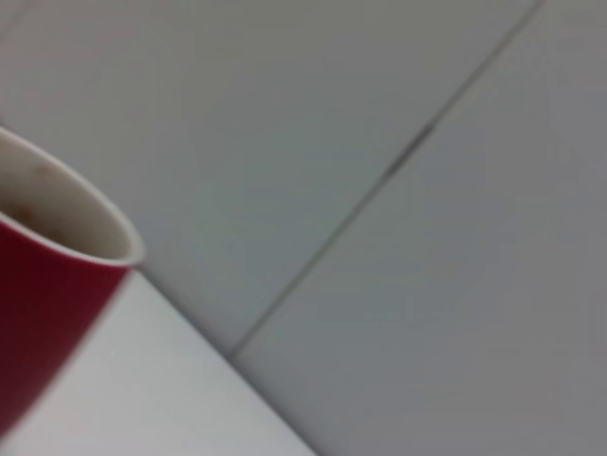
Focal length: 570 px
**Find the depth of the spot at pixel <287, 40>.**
~20.5 in

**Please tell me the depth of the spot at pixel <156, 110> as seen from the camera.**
~21.9 in

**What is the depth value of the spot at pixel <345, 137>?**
~20.0 in

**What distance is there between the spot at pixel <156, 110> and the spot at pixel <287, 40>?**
~5.6 in

